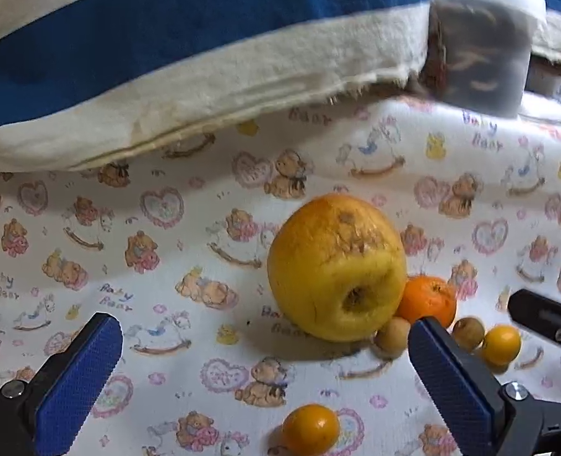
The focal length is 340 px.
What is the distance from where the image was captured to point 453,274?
253 millimetres

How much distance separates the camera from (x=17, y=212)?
0.788 ft

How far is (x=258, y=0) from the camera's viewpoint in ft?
0.50

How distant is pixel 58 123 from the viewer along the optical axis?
0.16 m

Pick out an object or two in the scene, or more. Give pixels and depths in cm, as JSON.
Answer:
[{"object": "small orange fruit", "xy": [310, 423], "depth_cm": 14.1}]

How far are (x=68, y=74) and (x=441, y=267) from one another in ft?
0.98

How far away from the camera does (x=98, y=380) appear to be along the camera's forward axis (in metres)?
0.09

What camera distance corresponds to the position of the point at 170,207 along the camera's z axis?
245mm

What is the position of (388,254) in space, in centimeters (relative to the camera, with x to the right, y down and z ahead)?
(6.0, 1.5, 18.1)

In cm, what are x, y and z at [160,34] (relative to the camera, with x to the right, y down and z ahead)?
(-6.4, -10.5, 15.4)

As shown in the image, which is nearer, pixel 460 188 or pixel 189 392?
pixel 189 392

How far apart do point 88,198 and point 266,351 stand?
18.2cm

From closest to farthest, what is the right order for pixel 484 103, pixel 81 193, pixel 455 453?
pixel 455 453 → pixel 484 103 → pixel 81 193

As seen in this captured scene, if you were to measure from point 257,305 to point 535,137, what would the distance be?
0.25 meters

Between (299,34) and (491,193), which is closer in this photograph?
(299,34)

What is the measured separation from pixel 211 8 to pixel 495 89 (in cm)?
20.7

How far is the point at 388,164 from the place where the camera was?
0.734 feet

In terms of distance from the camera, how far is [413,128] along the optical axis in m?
0.21
